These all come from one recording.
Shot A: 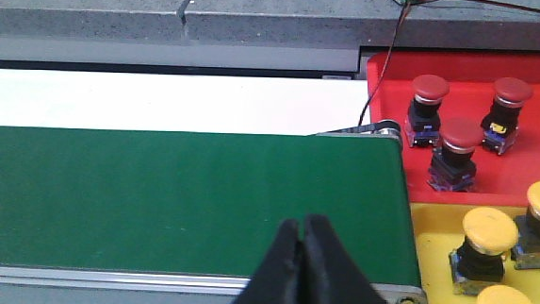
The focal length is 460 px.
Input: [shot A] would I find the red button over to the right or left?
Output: Right
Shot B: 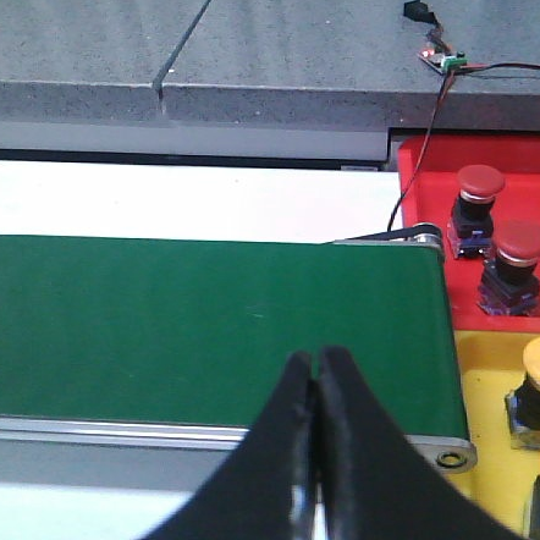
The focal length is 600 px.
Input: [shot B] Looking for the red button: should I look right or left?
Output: Right
